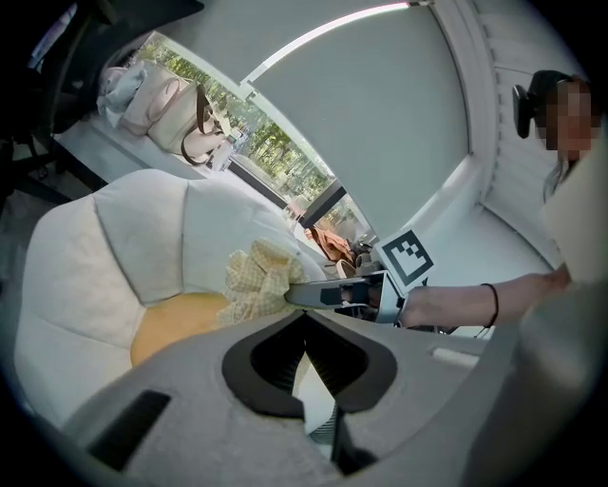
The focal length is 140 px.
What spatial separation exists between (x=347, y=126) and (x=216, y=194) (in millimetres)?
773

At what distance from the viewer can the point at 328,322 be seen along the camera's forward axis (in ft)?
0.273

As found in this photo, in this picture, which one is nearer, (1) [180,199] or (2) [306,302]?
(2) [306,302]

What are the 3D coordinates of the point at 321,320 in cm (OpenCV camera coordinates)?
(1.2, 5.4, 8.8)

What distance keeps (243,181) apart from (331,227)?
983 millimetres

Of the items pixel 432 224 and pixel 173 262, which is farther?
pixel 432 224

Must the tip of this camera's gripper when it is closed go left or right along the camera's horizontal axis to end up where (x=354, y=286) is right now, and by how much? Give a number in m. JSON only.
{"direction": "right", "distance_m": 0.054}

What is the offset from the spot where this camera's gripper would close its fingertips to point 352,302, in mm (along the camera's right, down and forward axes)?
(53, 24, 53)

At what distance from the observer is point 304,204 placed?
0.739m

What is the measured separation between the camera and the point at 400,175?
987 mm

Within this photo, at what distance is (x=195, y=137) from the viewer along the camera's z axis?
1.389 feet

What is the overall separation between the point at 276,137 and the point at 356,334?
3.968 feet

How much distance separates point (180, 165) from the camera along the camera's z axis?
406 millimetres

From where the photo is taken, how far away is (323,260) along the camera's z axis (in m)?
0.978

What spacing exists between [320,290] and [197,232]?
403mm

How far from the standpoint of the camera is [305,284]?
7.02 inches

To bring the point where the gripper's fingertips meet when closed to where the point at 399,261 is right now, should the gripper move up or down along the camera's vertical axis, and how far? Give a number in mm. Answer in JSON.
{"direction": "up", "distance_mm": 29}

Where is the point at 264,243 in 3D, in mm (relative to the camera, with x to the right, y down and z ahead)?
(-56, 6, 201)

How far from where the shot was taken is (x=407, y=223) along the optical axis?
4.647ft

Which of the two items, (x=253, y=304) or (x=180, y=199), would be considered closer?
(x=253, y=304)

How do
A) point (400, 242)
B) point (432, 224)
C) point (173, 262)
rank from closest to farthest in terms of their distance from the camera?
point (400, 242), point (173, 262), point (432, 224)

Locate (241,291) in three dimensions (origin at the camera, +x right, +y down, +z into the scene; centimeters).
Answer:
(-8.4, 7.1, 18.2)

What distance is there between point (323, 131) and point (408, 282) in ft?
2.707

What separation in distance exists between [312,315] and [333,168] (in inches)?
34.97

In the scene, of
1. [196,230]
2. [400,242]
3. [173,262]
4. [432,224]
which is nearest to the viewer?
[400,242]

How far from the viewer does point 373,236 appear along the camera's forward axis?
1623 millimetres

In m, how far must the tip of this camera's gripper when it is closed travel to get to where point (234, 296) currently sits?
0.128
